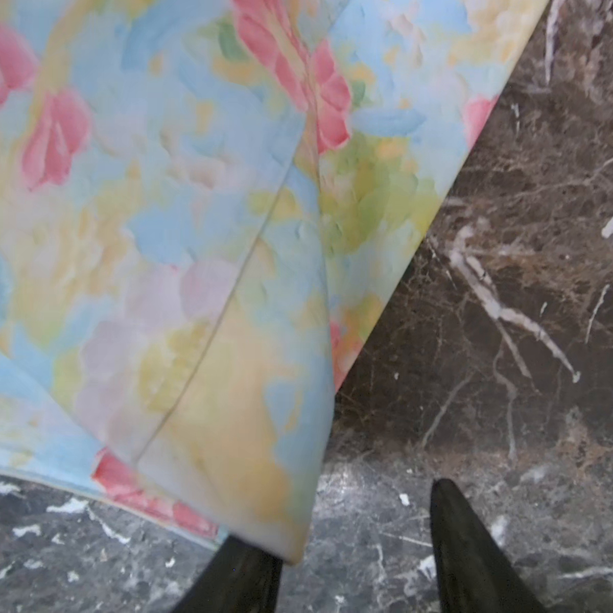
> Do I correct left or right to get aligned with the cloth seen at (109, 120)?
left
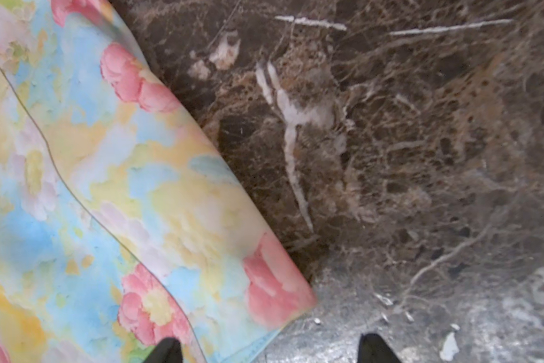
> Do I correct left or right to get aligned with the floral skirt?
left
